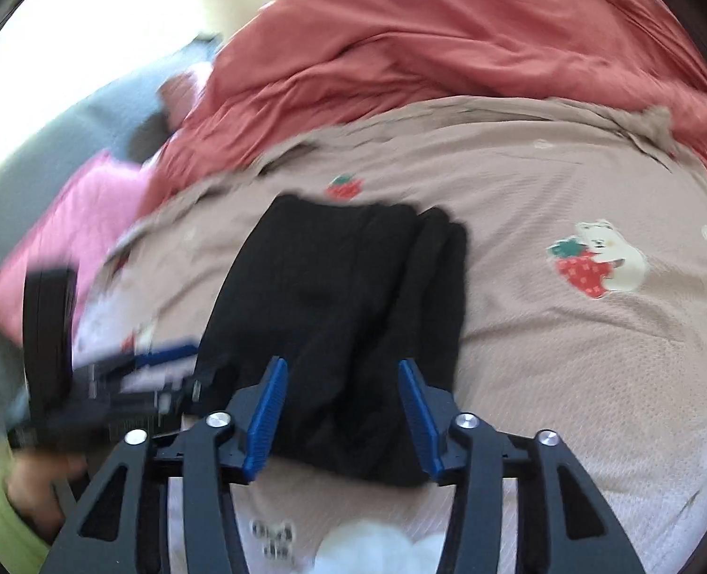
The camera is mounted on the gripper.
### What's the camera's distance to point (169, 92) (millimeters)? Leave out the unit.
775

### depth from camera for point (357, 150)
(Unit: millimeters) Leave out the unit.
422

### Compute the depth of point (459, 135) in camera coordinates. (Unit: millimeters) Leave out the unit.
340

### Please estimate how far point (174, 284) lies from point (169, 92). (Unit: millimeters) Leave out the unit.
962

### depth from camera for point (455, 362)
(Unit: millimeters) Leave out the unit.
181

